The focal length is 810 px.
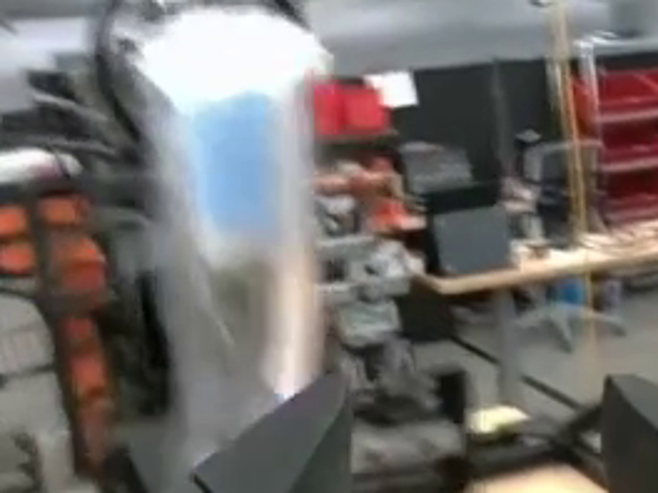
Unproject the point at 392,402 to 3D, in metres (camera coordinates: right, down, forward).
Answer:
(0.025, 0.061, 0.311)

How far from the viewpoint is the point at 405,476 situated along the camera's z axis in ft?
1.00

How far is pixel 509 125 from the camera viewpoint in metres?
5.19

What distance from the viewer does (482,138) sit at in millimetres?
5142

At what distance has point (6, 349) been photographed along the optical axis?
2.71m

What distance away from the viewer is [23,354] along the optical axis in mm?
2700

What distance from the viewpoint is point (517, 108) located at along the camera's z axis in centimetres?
521.6

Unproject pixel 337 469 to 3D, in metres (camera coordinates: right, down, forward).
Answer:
(0.001, 0.025, 0.091)

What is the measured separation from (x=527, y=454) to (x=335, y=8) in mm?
4814

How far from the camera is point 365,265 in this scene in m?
2.33

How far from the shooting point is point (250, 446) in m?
0.08

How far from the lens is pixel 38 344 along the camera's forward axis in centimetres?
269.1

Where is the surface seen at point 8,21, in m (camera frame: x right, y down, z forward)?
(-1.972, -1.397, 5.179)
